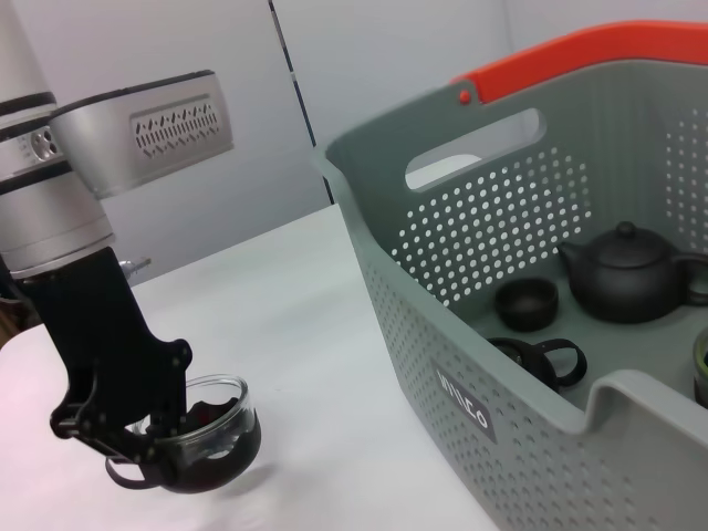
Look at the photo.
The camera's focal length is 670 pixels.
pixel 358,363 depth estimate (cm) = 53.6
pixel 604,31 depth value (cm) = 46.7
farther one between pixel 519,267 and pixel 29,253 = pixel 519,267
